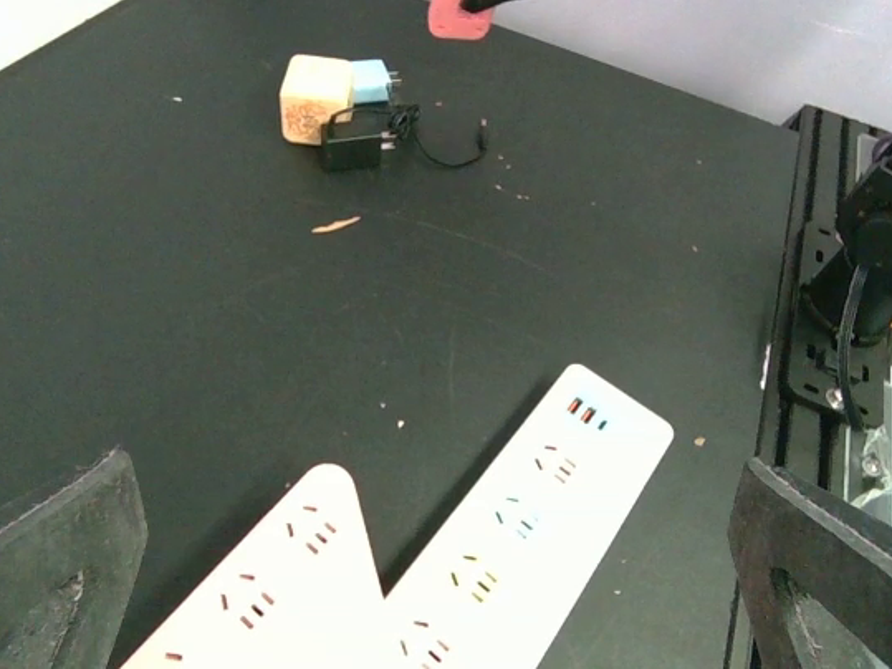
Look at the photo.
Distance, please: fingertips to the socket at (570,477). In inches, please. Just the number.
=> 12.2
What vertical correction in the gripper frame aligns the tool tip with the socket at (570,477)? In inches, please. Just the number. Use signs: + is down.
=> 7.9
